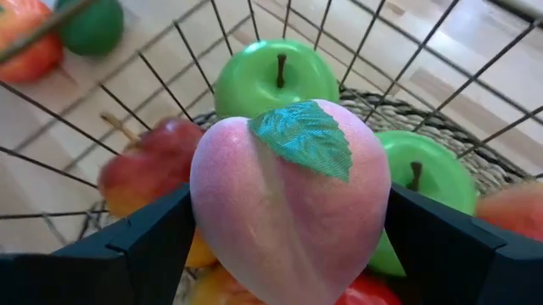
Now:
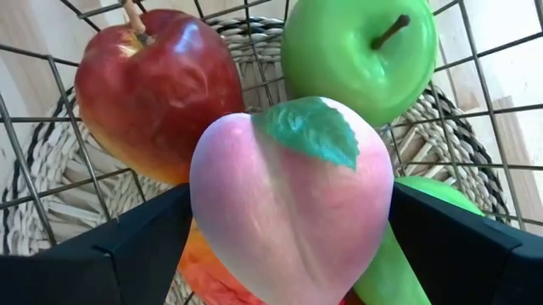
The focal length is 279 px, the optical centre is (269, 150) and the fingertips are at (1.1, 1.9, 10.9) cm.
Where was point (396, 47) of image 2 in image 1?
[297, 79]
